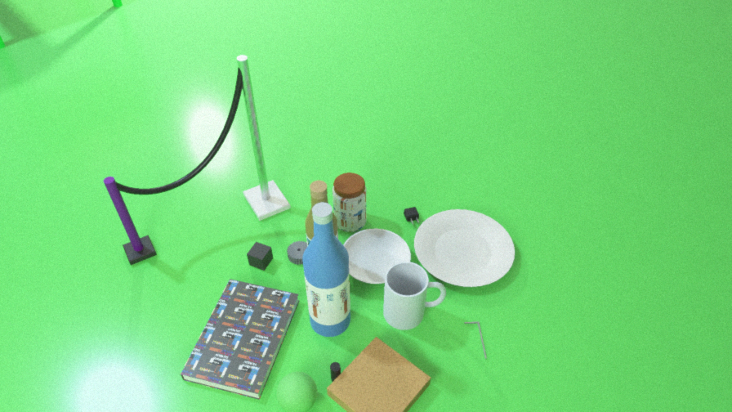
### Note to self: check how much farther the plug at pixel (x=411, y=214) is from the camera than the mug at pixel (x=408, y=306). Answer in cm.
23.2 centimetres

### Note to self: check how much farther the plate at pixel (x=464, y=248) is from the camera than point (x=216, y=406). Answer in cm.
23.4 centimetres

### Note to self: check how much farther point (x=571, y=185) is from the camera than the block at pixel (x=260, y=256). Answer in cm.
19.3 centimetres

